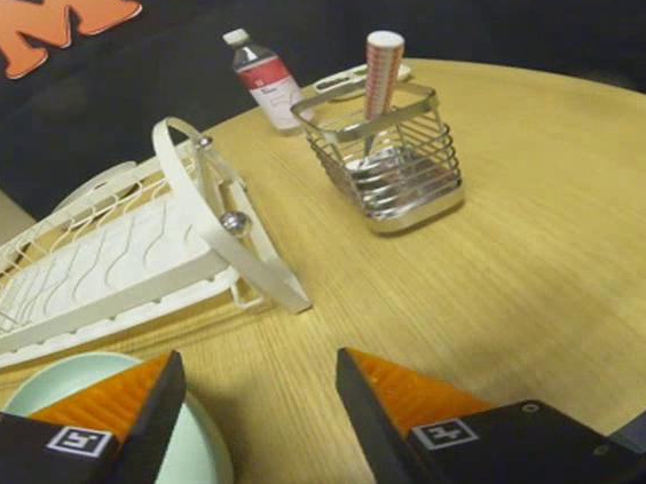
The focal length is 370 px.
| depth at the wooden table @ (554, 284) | 16 cm |
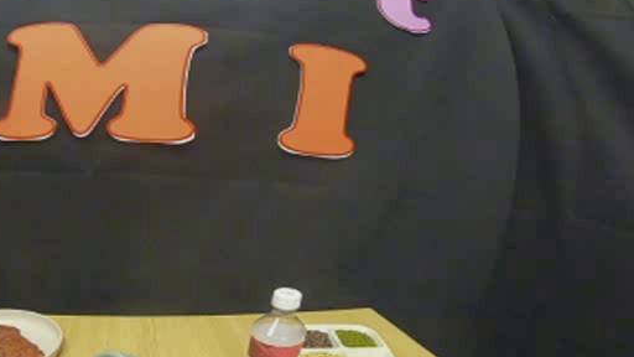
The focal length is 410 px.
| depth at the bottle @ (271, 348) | 39 cm |
